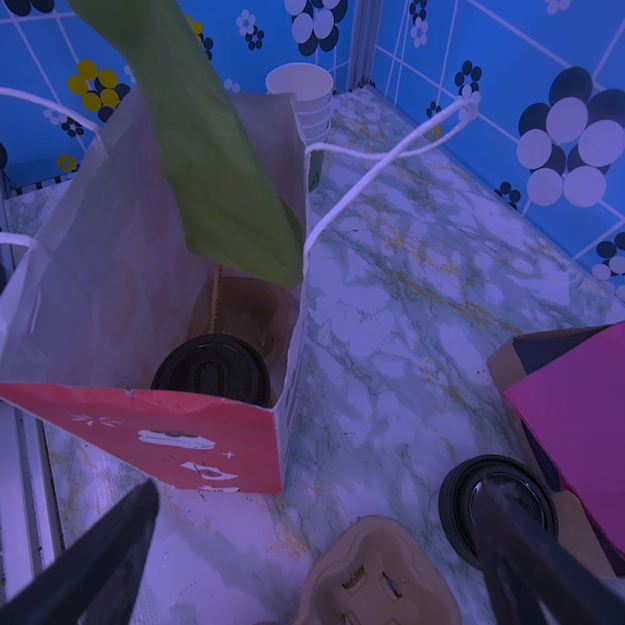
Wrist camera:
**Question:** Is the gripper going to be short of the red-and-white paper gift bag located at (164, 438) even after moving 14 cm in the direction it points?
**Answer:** No

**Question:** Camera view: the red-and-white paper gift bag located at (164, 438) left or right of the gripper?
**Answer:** left

